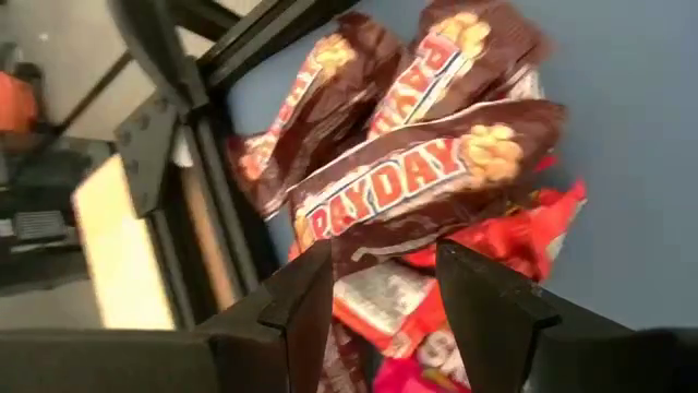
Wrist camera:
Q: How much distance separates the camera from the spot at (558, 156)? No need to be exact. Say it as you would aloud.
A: one hundred twenty-three millimetres
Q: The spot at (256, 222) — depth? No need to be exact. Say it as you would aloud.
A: one hundred seventy-eight millimetres
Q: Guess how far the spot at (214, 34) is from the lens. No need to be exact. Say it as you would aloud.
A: one hundred ninety-five millimetres
